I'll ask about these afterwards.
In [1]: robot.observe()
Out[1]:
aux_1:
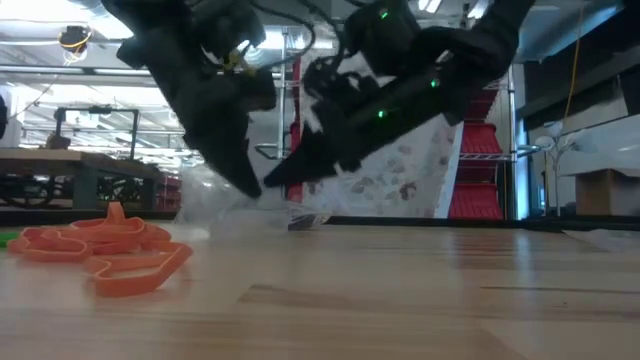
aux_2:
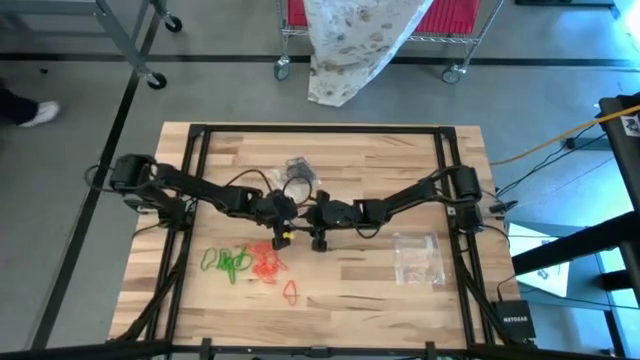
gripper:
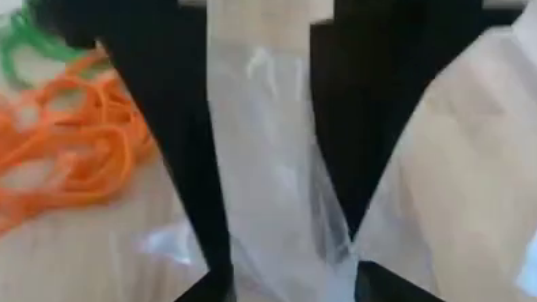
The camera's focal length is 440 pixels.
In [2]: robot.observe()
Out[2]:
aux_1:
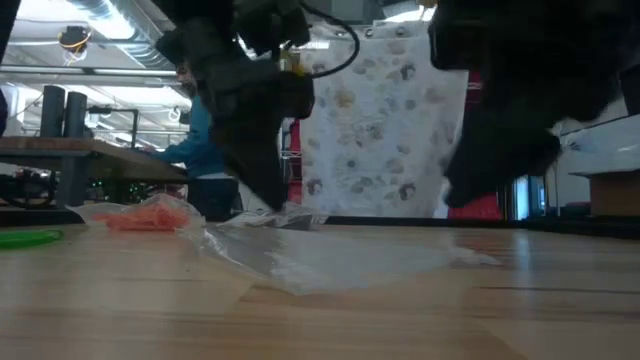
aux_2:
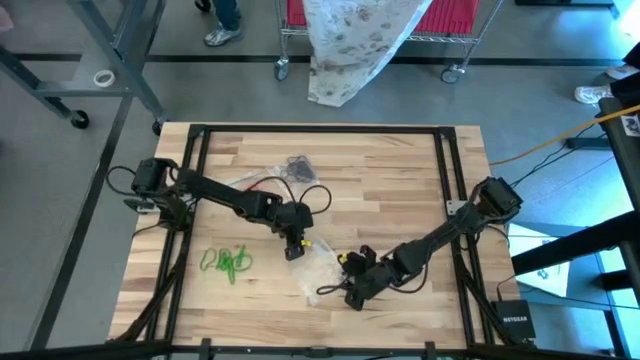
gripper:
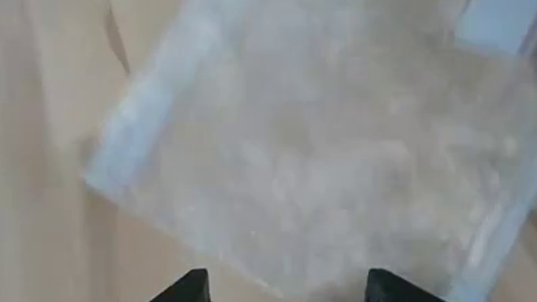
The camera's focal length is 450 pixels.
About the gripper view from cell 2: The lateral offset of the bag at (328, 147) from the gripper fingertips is 1.4 centimeters right.
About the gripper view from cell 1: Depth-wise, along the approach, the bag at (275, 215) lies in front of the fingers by 8.1 centimeters.
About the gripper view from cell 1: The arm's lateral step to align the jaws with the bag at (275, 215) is 0.4 centimeters left.
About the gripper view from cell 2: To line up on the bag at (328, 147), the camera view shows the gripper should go up.
